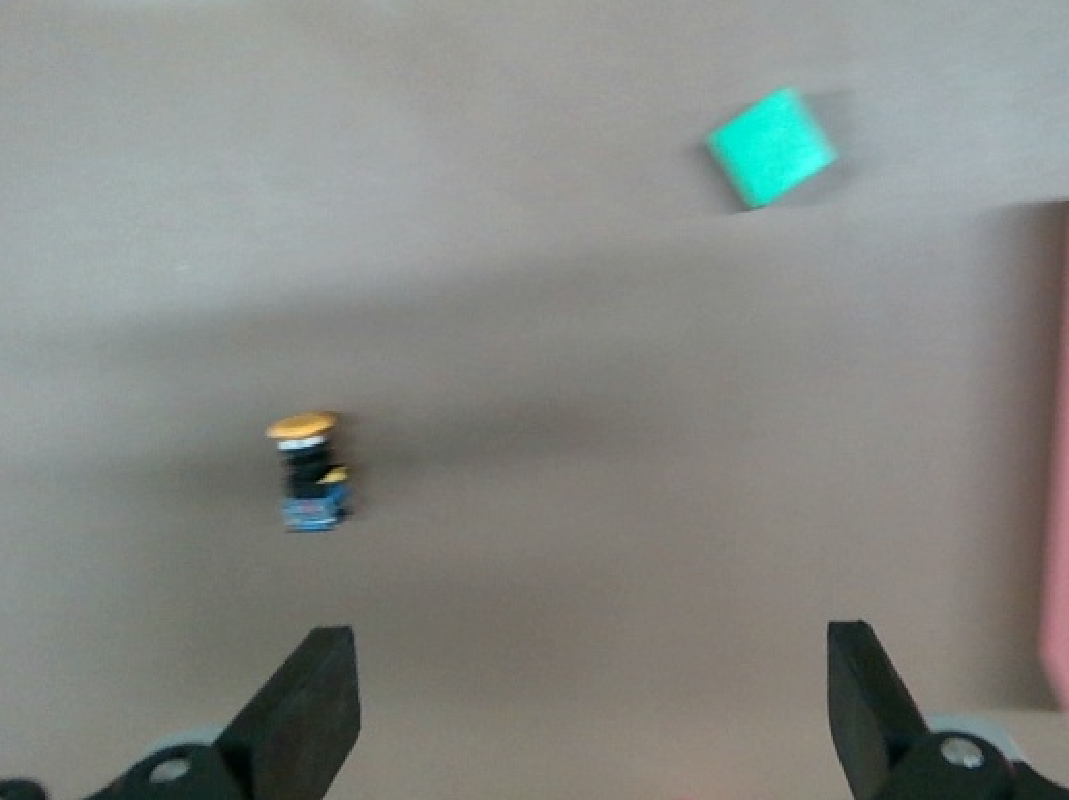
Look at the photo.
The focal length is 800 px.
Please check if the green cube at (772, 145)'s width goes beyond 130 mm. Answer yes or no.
No.
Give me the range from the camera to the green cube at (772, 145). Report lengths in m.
0.444 m.
